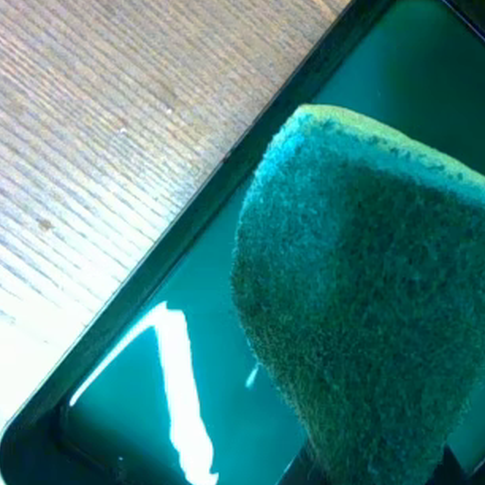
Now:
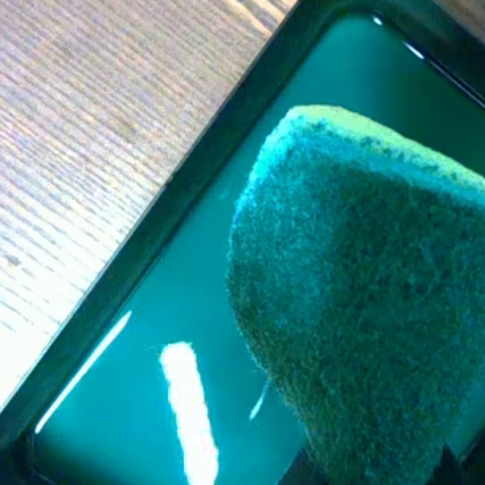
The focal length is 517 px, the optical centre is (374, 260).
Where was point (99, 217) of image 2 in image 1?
[135, 184]
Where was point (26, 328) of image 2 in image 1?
[55, 294]
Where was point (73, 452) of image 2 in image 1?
[98, 421]
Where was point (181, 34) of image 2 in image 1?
out of view
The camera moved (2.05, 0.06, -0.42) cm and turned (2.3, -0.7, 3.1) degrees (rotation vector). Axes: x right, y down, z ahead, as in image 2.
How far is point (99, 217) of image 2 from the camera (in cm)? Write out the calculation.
In image 1: (135, 184)
Lens distortion: small
Corrected for the turn = (135, 184) rotated by (-2.3, 0.7, -3.1) degrees = (141, 218)
Shift in x = 141 - 99 = 42 px
Pixels from centre = 141 - 374 = -233 px
Depth = (focal length · move right - pixels from centre · move ahead) / shift = (517 · 2.05 - (-233) · (-0.42)) / 42 = (1059.85 - 97.86) / 42 = 961.99 / 42 = 22.9 cm
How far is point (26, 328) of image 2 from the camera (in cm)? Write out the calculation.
In image 1: (55, 294)
Lens distortion: small
Corrected for the turn = (55, 294) rotated by (-2.3, 0.7, -3.1) degrees = (65, 332)
Shift in x = 65 - 26 = 39 px
Pixels from centre = 65 - 374 = -309 px
Depth = (focal length · move right - pixels from centre · move ahead) / shift = (517 · 2.05 - (-309) · (-0.42)) / 39 = (1059.85 - 129.78) / 39 = 930.07 / 39 = 23.8 cm
